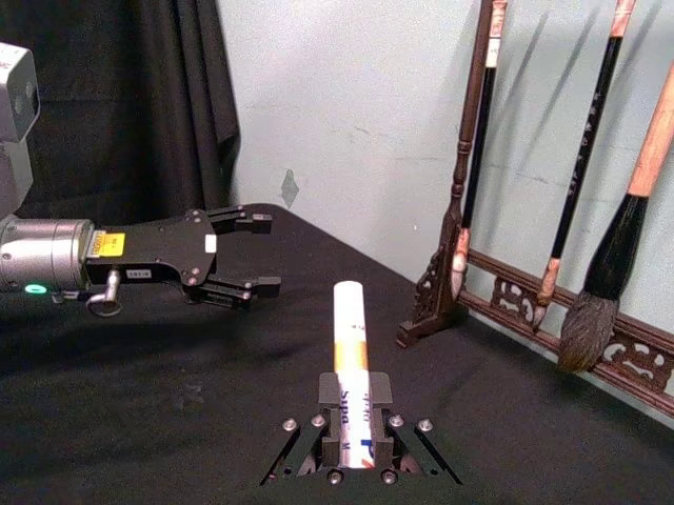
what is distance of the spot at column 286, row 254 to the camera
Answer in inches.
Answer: Looks like 24.9 in.
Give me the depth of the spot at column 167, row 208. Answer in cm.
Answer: Close to 94.5 cm.
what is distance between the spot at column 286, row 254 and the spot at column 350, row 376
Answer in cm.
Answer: Around 48.4 cm.
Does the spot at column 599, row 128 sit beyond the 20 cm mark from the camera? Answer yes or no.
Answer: Yes.
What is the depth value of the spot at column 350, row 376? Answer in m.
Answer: Close to 0.157 m.
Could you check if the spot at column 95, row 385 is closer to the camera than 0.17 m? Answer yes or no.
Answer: No.
